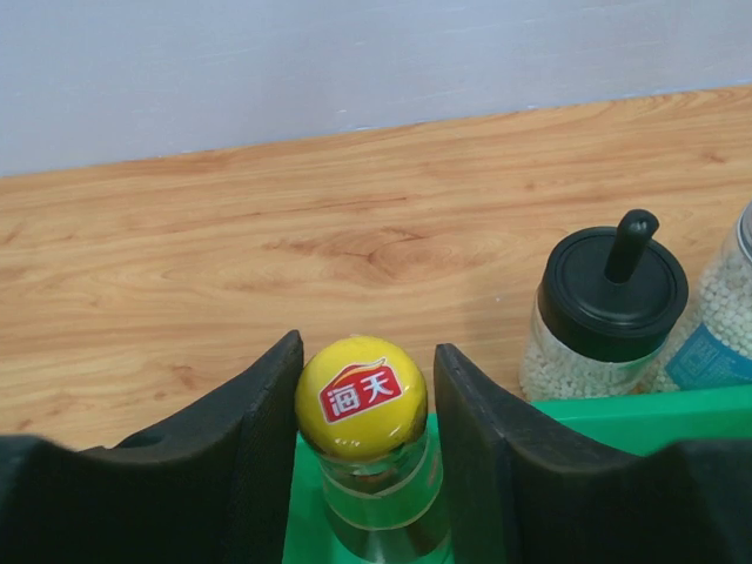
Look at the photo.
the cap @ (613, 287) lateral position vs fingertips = Right 103mm.
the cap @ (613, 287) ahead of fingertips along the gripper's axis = 64mm.
